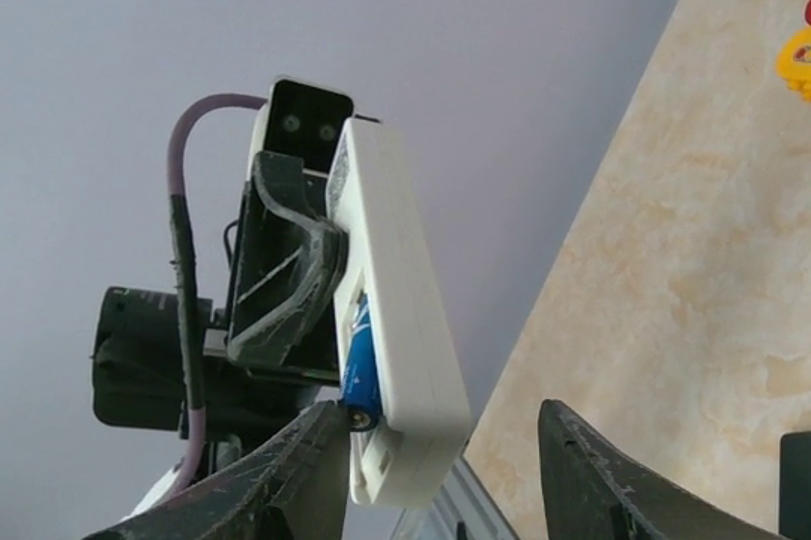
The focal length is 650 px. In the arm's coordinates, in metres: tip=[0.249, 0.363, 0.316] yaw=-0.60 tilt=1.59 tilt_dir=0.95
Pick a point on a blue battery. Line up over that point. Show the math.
Blue battery: at (362, 399)
Where the gripper would land: (441, 411)
Error right in the image ≈ -0.009 m
Error up in the image ≈ 0.003 m
Image right, in the arm's axes = (cos(yaw), sin(yaw)) = (cos(-0.60), sin(-0.60)) = (0.825, -0.565)
Image up, in the arm's axes = (-sin(yaw), cos(yaw)) = (0.565, 0.825)
Move = error right × image right + error up × image up = -0.009 × (0.825, -0.565) + 0.003 × (0.565, 0.825) = (-0.006, 0.008) m
Target = tip + move = (0.249, 0.363) + (-0.006, 0.008) = (0.243, 0.371) m
Distance to move = √((-0.006)² + 0.008²) = 0.010 m
Lined up already (within 0.02 m)? 0.010 < 0.02, so yes
